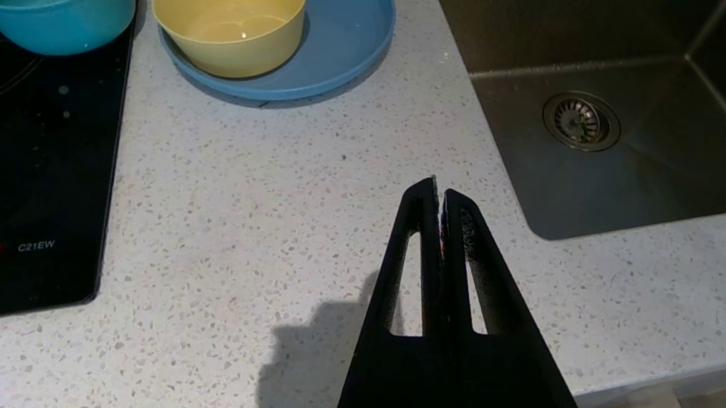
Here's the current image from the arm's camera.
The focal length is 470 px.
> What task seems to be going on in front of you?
Possibly moving or stacking dishes
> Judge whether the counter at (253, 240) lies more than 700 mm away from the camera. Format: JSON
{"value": false}
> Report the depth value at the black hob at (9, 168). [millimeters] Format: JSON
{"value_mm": 342}
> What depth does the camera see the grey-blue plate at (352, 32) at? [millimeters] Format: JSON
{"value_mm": 421}
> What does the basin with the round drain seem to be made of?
Stainless steel
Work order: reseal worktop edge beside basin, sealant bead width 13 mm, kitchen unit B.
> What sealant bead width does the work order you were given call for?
The work order calls for a sealant bead width of 13 mm.
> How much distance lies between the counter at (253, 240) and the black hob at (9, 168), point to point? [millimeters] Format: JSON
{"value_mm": 186}
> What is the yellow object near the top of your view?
It is a yellow bowl.
